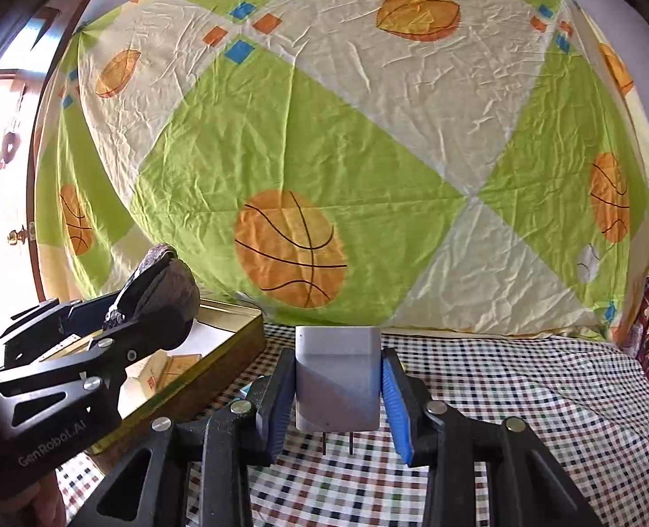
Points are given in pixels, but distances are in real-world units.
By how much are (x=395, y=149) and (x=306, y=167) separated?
11.3 cm

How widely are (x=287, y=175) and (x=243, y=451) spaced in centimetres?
31.7

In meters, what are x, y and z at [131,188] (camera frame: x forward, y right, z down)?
(0.366, -0.331, -0.135)

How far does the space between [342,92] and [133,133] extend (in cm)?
34.8

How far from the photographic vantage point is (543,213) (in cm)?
28.9

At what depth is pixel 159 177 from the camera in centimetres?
35.2

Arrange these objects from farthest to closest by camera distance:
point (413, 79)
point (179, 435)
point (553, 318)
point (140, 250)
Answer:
point (140, 250) → point (553, 318) → point (413, 79) → point (179, 435)

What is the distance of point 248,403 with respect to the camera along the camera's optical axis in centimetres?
7.6

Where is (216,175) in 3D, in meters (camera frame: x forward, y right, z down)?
(0.341, -0.149, -0.123)

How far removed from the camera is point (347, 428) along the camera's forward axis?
3.86 inches

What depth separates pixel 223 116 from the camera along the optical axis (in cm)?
32.2

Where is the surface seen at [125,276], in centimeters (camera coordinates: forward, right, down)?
(42.6, -38.8, 1.6)

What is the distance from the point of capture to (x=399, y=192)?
0.32 metres

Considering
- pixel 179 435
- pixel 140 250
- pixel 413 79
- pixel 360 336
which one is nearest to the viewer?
pixel 179 435

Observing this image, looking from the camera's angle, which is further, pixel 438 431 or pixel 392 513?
pixel 392 513

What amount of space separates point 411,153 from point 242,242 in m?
0.25

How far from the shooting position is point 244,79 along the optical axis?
0.31m

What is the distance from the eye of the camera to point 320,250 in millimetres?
346

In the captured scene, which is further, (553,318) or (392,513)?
(553,318)

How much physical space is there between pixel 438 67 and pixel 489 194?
18.9cm

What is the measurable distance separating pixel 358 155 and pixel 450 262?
7.06 inches

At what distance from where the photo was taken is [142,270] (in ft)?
0.41

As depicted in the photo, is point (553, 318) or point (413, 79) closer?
point (413, 79)
